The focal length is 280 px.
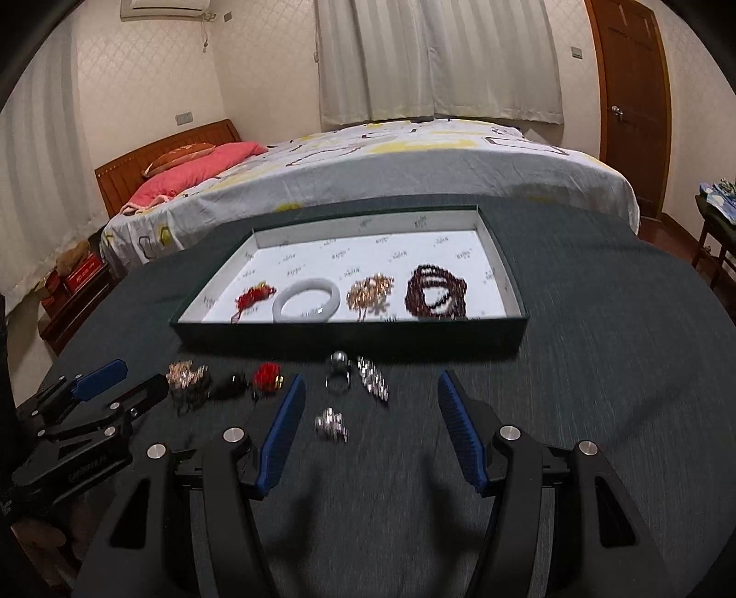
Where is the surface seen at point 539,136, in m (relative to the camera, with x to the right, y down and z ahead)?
(1.135, -1.170, 1.406)

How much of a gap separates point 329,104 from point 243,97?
0.791 meters

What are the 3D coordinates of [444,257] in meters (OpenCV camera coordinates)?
(0.079, -0.056, 0.301)

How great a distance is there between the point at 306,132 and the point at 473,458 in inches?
88.75

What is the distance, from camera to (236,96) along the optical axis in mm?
1599

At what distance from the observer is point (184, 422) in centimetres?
18.2

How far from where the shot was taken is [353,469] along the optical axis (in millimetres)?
147

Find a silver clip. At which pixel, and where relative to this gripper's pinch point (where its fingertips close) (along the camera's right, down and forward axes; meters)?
(373, 382), offset (-0.001, 0.013, 0.057)

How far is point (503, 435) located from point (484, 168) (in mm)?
551

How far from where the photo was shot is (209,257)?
1.415 ft

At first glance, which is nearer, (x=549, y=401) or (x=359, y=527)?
(x=359, y=527)

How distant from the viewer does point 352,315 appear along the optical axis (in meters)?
0.252

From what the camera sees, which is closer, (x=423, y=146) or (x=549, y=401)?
(x=549, y=401)

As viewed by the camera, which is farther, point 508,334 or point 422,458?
point 508,334

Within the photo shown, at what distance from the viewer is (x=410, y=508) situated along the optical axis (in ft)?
0.403

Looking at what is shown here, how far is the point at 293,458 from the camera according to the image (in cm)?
15.6

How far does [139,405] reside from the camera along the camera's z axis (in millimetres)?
114

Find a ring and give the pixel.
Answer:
(338,368)

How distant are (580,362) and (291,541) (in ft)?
0.751
